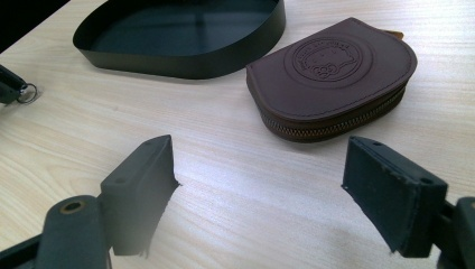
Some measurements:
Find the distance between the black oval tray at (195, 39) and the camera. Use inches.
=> That's 11.2 in.
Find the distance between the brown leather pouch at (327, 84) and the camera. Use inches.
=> That's 6.3 in.
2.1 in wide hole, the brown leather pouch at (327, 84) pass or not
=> Nope
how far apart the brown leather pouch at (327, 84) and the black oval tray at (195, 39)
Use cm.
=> roughly 18.3 cm
